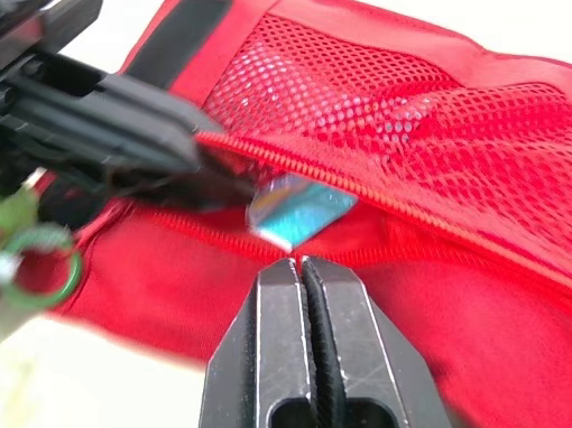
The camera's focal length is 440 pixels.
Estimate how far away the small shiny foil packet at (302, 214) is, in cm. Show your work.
True size: about 2.1 cm
Opposite edges: (278, 178), (316, 234)
Size in the image = sqrt((316 - 278)^2 + (234 - 178)^2) = 68 px
Depth = focal length * true size / size in the image = 440 * 2.1 / 68 = 13.6 cm
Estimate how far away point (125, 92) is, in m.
0.124
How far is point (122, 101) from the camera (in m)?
0.124
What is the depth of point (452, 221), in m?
0.099
